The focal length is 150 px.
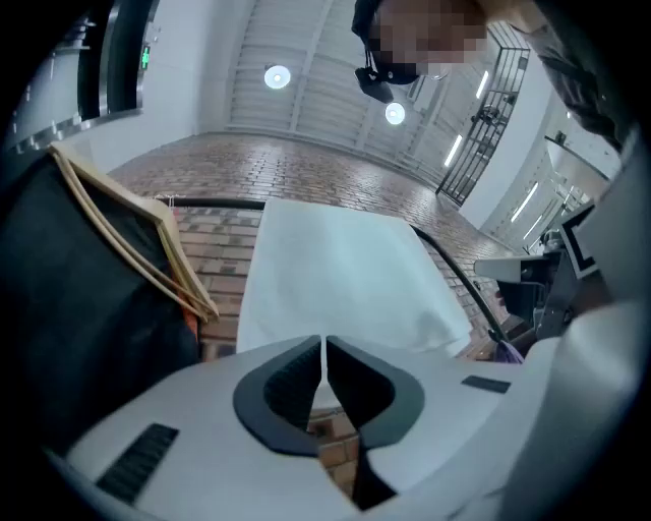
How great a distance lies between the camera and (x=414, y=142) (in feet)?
12.346

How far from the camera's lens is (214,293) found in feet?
1.148

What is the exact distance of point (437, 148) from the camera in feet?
12.365

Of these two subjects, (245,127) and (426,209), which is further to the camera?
(245,127)

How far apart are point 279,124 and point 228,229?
160.96 inches

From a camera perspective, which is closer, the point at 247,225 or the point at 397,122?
the point at 247,225

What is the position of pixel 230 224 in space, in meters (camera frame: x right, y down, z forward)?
(-0.367, -0.126, 0.545)

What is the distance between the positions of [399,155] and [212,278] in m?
5.582

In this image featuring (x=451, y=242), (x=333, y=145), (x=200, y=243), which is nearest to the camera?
(x=200, y=243)

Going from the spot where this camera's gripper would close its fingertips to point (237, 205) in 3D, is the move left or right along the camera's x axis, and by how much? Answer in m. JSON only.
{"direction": "left", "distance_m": 0.210}

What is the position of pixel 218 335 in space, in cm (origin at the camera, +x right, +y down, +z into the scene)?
(-24.1, 18.1, 28.8)

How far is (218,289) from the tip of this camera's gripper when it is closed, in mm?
386

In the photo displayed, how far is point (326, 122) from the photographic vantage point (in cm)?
323.9

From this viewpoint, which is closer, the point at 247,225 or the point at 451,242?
the point at 247,225

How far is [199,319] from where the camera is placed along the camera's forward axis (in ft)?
0.930

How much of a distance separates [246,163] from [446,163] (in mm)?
6358

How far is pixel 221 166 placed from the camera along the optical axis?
0.951m

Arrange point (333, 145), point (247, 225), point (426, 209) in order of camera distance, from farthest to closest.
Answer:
point (333, 145) → point (426, 209) → point (247, 225)

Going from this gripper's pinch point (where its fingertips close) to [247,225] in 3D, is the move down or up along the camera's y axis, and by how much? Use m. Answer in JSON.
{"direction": "up", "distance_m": 0.176}

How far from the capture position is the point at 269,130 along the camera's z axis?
2.921 metres

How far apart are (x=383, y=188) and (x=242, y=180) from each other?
1415mm

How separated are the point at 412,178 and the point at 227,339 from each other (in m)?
4.635

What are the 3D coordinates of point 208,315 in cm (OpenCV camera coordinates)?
(-27.5, 14.3, 30.2)

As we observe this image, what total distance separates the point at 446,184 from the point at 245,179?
4326 mm

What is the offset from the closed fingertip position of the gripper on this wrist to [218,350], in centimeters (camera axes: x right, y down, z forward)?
(-23.8, 15.3, 15.6)

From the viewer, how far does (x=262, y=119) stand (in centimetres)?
284.2

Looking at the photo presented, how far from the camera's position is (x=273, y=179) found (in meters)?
0.950
